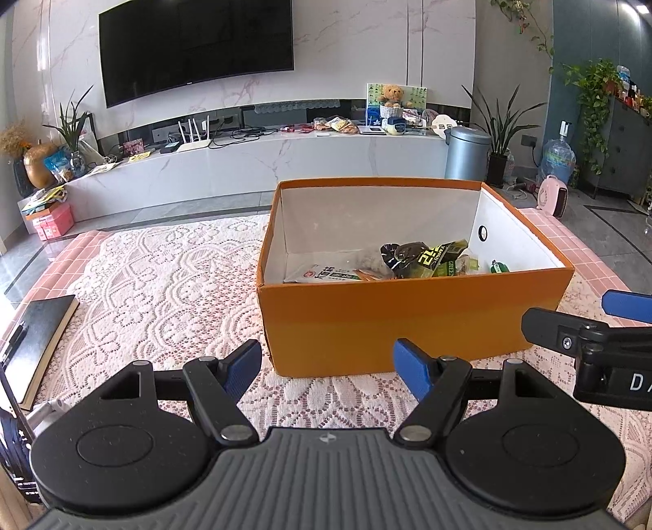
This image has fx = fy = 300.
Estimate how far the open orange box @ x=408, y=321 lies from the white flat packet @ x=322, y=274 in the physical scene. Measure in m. 0.161 m.
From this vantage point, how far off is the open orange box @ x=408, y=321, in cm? 23.8 cm.
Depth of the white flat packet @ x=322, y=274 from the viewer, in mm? 378 mm.
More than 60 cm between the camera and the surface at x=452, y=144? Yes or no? Yes.
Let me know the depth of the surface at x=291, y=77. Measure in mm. 1516 mm.
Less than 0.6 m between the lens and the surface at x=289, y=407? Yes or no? Yes.
